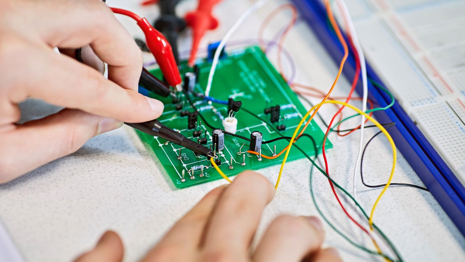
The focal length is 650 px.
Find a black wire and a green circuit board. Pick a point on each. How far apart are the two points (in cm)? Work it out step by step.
Black wire: pixel (327, 125), depth ≈ 32.9 cm
Green circuit board: pixel (253, 96), depth ≈ 33.7 cm
Gap across the image ≈ 4.0 cm
Depth gap = 33.7 − 32.9 = 0.8 cm
Distance = √(gap across the image² + depth gap²) = √(4.0² + 0.8²) = 4.1 cm
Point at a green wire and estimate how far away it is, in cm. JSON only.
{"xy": [373, 109], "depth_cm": 32.9}
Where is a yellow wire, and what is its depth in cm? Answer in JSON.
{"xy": [370, 119], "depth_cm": 28.9}
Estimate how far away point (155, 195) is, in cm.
29.1
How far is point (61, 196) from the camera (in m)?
0.288
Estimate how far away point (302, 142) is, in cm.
31.3
